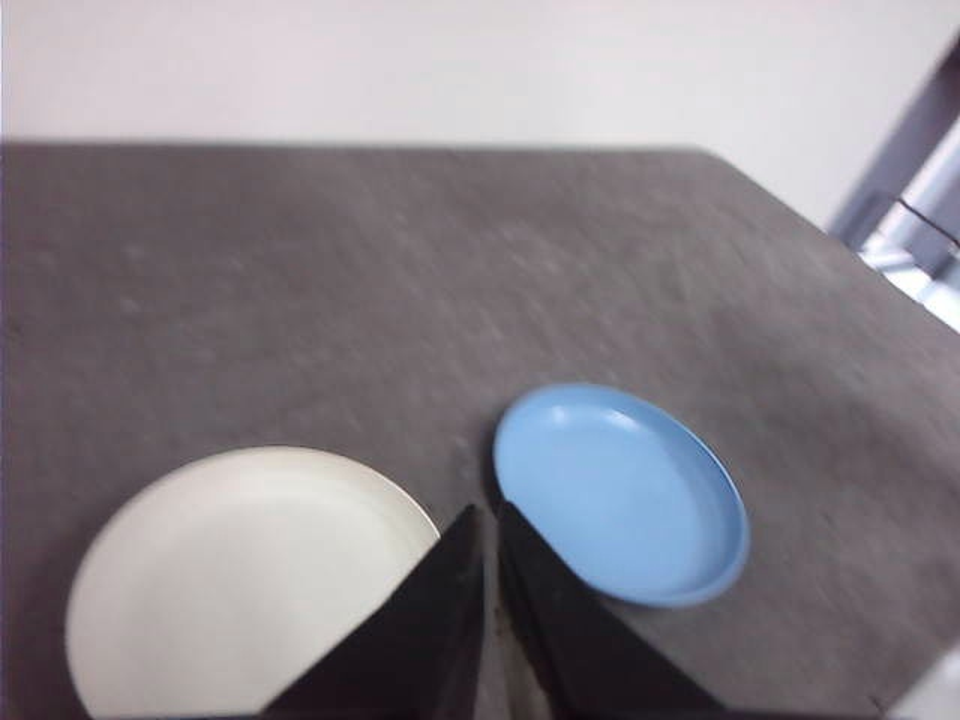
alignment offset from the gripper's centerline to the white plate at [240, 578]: left by 14.9 cm, then down by 19.1 cm
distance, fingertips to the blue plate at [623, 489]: 43.0 cm
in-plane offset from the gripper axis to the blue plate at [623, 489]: right by 10.2 cm, then down by 21.1 cm
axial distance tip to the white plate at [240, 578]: 22.8 cm
